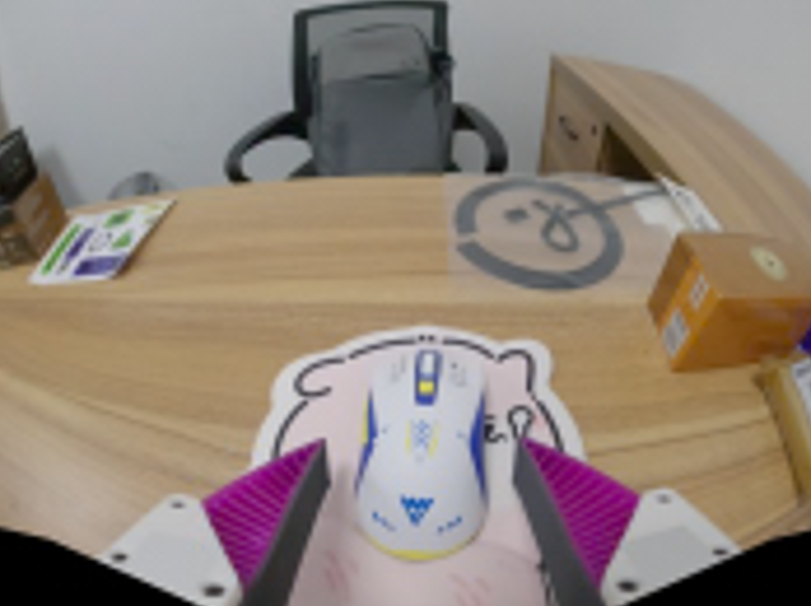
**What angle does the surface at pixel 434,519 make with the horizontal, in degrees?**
Approx. 37 degrees.

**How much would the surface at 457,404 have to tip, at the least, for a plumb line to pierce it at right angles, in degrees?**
Approx. 19 degrees.

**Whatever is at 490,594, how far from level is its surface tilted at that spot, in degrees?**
Approx. 6 degrees.

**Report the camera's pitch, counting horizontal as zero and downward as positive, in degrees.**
Approx. 46 degrees.

